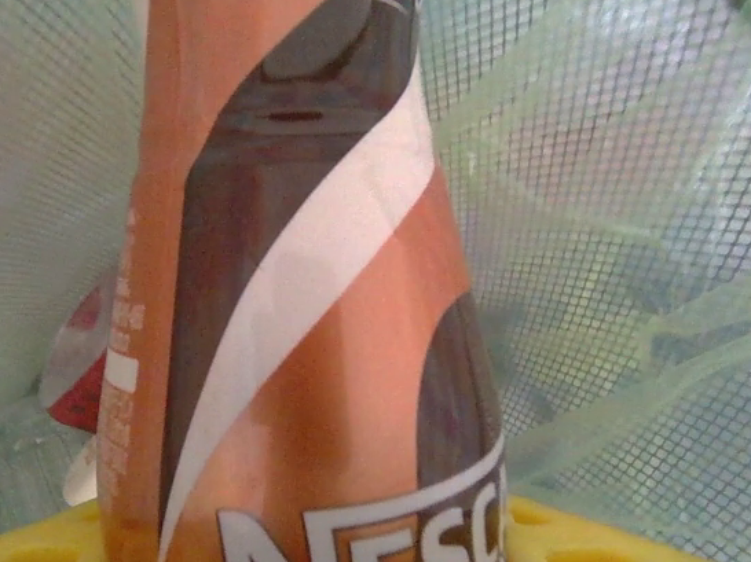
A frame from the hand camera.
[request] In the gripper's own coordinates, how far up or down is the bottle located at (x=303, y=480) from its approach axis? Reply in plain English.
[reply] In the end effector frame, the vertical misalignment between the approach axis and the bottle is 0.035 m up.
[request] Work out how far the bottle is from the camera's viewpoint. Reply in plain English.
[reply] From the viewpoint of this photo, the bottle is 0.052 m away.
